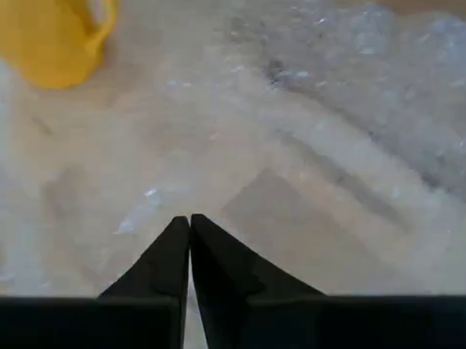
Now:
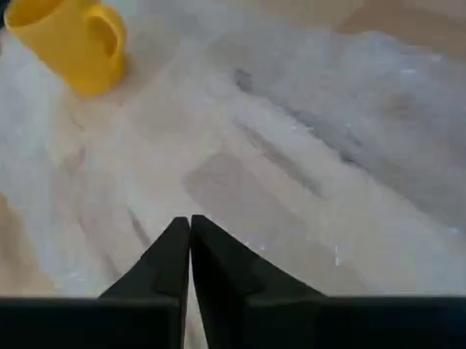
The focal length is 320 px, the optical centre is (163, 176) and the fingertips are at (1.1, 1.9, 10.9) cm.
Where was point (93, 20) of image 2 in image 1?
out of view
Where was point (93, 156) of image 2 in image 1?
[81, 176]
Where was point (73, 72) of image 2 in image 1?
[33, 60]
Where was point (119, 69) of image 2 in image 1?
[97, 55]
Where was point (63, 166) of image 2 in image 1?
[40, 193]
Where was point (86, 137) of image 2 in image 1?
[63, 149]
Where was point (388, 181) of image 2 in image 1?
out of view
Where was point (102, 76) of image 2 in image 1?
[78, 65]
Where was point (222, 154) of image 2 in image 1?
[267, 177]
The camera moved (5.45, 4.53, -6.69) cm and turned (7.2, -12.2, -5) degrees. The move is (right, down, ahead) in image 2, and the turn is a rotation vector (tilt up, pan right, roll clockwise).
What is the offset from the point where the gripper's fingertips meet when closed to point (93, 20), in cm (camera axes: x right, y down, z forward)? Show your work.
Same point in image 1: out of view, so can't triangulate
Depth by eye ≈ 28.1 cm
Right of the camera = (x − centre x) × depth ÷ focal length = (93 − 163) × 28.1 ÷ 320 = -6.1 cm
Down from the camera = (y − centre y) × depth ÷ focal length = (20 − 176) × 28.1 ÷ 320 = -13.7 cm
From the fingertips = (right, down, depth) − fingertips = (-6.1, -13.7, 28.1) − (1.1, 1.9, 10.9) = (-7.2, -15.6, 17.2) cm
Would the fingertips close on that exact spot? no
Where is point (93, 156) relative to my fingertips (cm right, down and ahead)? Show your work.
Same point in image 1: (81, 176)
Lens distortion: small
Without the rotation = (81, 176) rotated by (-7.2, 12.2, 5) degrees = (149, 212)
Shift in x = 149 − 93 = 56 px
Pixels from centre = 149 − 163 = -14 px
Depth = (focal length × move right − pixels from centre × move ahead) ÷ shift = (320 × 5.45 − (-14) × (-6.69)) ÷ 56 = (1744 − 93.66) ÷ 56 = 1650.34 ÷ 56 = 29.5 cm
Right of the camera = (x − centre x) × depth ÷ focal length = (93 − 163) × 29.5 ÷ 320 = -6.5 cm
Down from the camera = (y − centre y) × depth ÷ focal length = (156 − 176) × 29.5 ÷ 320 = -1.8 cm
From the fingertips = (right, down, depth) − fingertips = (-6.5, -1.8, 29.5) − (1.1, 1.9, 10.9) = (-7.6, -3.7, 18.6) cm
Would the fingertips close on that exact spot? no
